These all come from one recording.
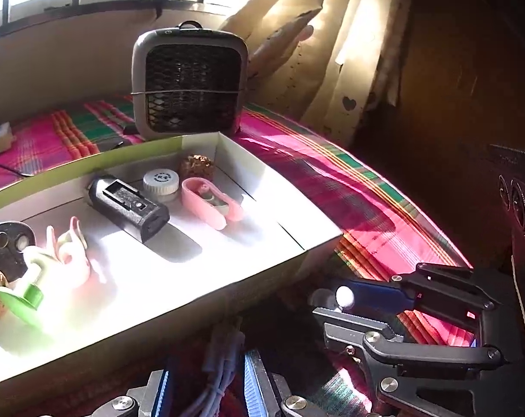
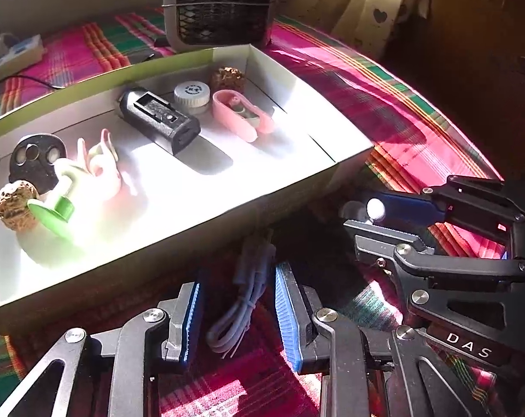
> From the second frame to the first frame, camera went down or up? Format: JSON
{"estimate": "up"}
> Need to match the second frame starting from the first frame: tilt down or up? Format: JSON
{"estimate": "down"}
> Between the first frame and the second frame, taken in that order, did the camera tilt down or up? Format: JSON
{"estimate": "down"}
